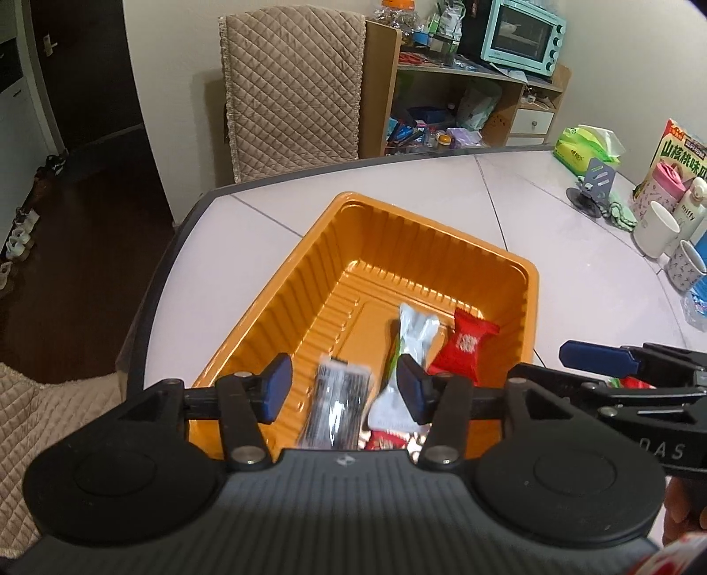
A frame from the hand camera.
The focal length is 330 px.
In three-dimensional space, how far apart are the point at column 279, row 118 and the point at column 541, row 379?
Approximately 38.9 inches
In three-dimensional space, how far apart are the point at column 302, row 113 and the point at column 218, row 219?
Approximately 27.4 inches
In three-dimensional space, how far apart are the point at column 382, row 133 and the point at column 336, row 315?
Approximately 31.3 inches
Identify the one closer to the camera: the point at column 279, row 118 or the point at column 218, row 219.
The point at column 218, row 219
